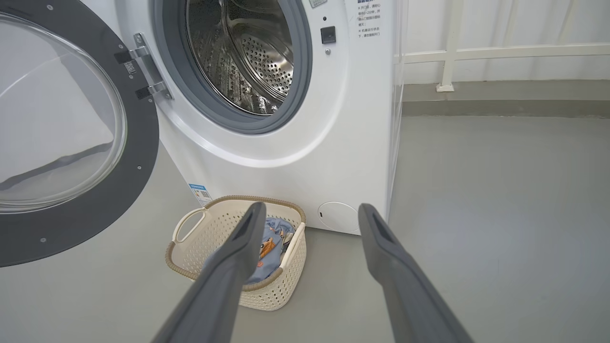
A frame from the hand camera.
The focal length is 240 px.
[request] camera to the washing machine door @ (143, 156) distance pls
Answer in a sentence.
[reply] The washing machine door @ (143, 156) sits about 19.9 in away.
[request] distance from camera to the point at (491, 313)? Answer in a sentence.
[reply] It's roughly 15.7 in from the lens.
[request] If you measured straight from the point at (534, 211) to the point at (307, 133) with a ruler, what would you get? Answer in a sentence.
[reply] My estimate is 22.8 in.
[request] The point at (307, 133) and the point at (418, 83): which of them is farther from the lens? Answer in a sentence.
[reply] The point at (418, 83) is farther.
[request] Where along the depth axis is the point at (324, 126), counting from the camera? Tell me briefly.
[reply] Roughly 17.0 in.
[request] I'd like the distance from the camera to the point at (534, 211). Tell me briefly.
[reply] Estimated at 21.4 in.
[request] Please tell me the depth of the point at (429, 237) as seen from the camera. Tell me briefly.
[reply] 21.6 in or so.
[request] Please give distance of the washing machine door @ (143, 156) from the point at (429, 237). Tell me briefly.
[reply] Close to 26.2 in.
